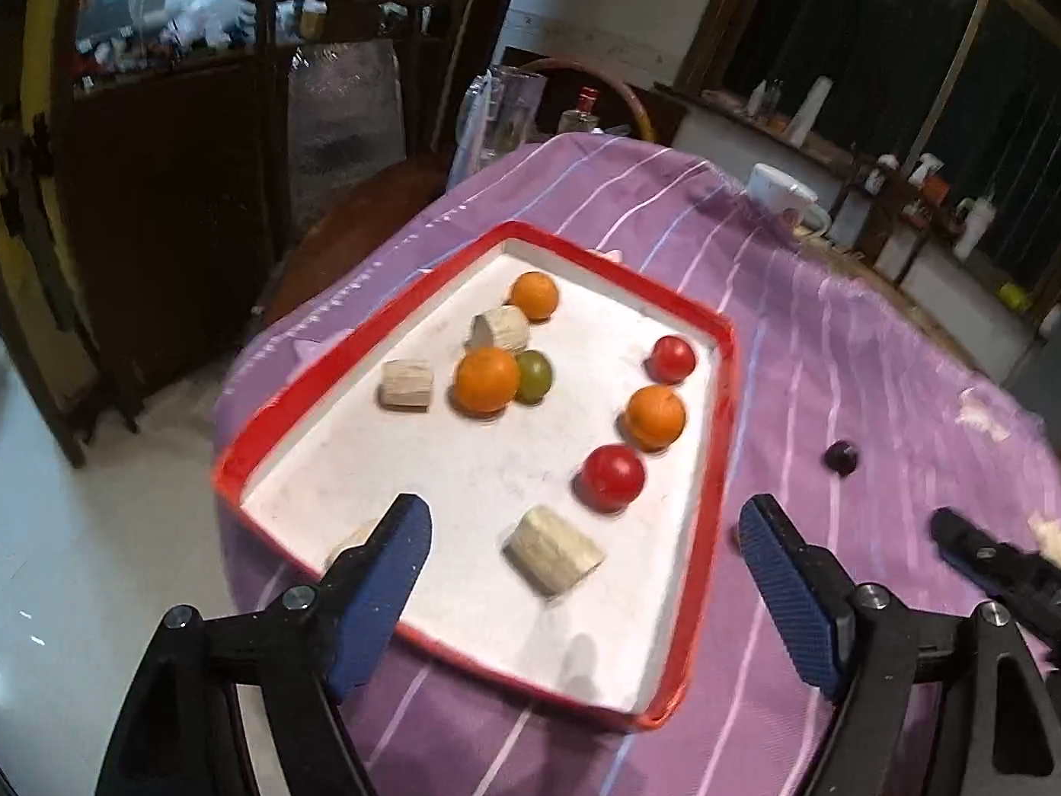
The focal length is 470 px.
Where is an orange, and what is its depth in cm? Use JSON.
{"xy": [488, 373], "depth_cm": 23.8}
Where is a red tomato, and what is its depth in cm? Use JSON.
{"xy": [611, 477], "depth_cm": 21.9}
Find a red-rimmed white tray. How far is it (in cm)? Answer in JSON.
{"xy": [319, 463], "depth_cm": 19.7}
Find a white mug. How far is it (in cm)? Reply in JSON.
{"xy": [771, 188], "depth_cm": 57.4}
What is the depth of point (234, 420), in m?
0.22
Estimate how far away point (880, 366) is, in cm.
46.4
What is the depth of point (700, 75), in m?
1.44
